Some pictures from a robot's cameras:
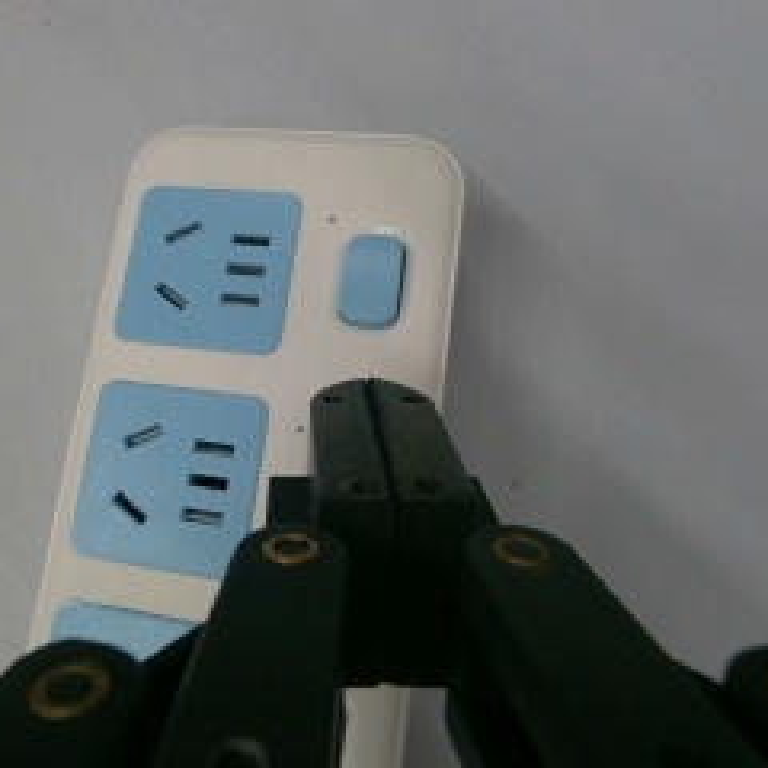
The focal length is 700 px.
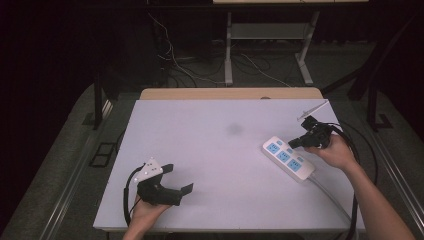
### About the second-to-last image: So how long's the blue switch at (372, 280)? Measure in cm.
1.8

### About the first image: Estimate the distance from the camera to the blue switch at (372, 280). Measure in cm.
13.2

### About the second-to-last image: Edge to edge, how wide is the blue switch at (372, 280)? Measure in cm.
1.1

